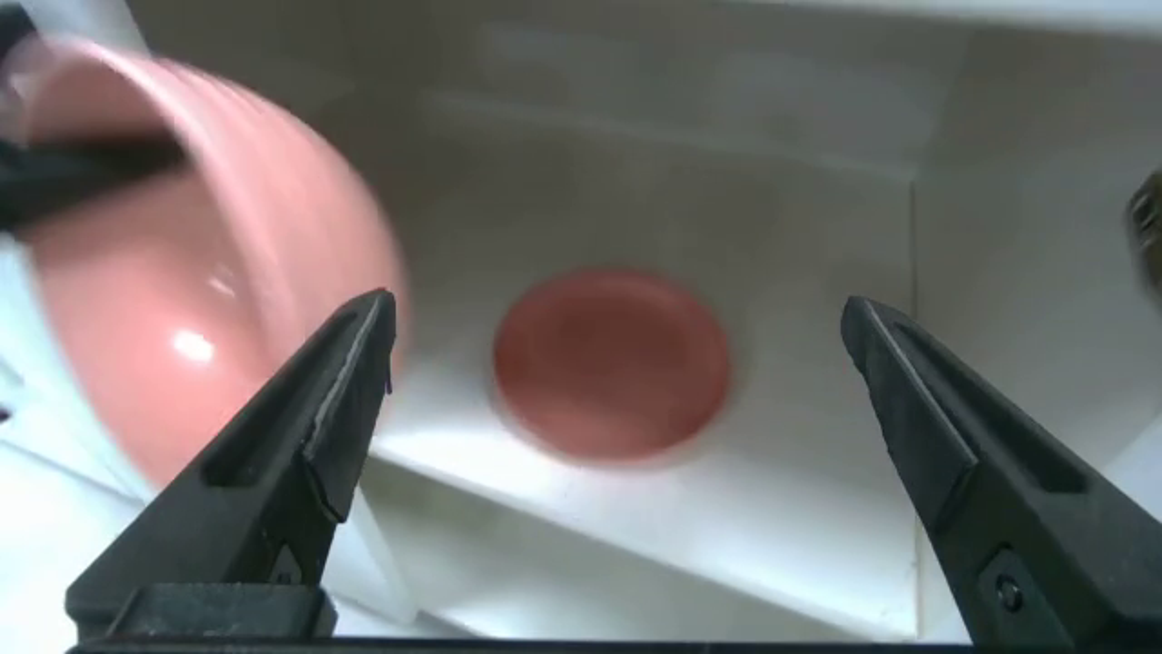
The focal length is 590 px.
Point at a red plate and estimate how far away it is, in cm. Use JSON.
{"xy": [610, 353], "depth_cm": 43.0}
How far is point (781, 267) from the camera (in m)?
0.55
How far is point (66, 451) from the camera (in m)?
0.57
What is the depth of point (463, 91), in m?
0.76
